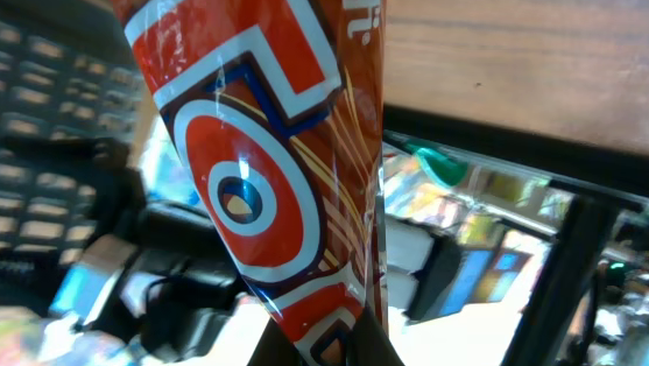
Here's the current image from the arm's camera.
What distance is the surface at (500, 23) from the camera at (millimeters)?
approximately 105 millimeters
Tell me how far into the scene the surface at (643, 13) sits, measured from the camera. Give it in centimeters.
approximately 7.9 centimeters
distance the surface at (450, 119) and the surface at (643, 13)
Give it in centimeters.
approximately 16.9 centimeters
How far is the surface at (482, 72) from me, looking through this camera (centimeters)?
approximately 14.7 centimeters
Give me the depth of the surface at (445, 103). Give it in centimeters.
approximately 21.4 centimeters
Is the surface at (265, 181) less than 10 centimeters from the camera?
yep
